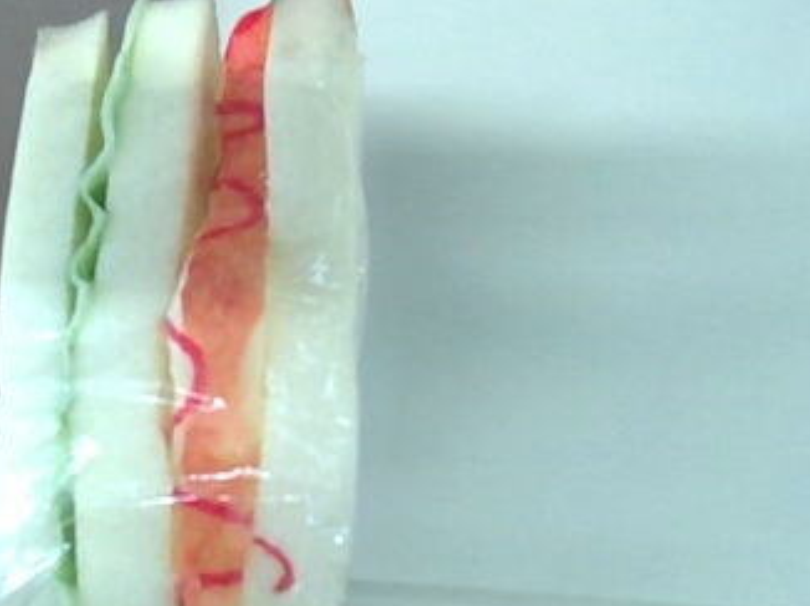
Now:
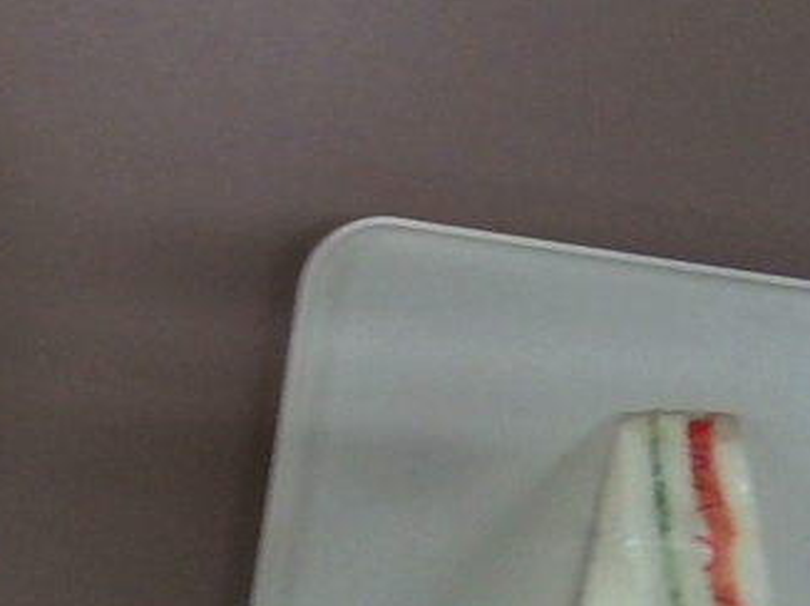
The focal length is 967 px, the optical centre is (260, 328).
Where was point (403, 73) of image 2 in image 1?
out of view
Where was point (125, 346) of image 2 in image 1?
out of view
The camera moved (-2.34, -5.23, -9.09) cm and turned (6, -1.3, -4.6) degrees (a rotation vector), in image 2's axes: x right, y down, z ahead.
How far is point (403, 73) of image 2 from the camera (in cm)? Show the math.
In image 1: out of view, so can't triangulate
Estimated depth ~ 38.7 cm
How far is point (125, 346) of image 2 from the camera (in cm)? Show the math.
In image 1: out of view, so can't triangulate
Estimated depth ~ 42.4 cm
